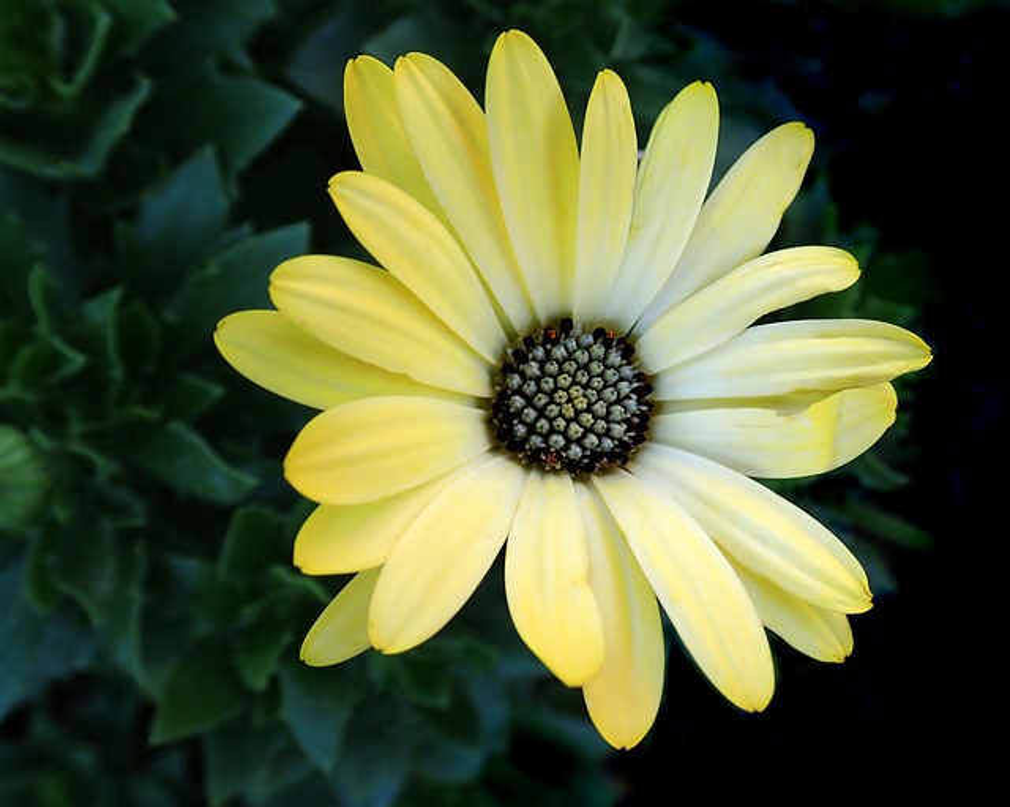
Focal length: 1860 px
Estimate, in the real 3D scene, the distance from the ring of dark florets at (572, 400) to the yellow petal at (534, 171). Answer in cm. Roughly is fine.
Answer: Looks like 3 cm.
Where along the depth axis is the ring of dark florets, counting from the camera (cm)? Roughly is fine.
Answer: It's roughly 17 cm from the lens.
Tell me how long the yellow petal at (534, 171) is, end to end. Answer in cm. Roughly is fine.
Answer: 2 cm.
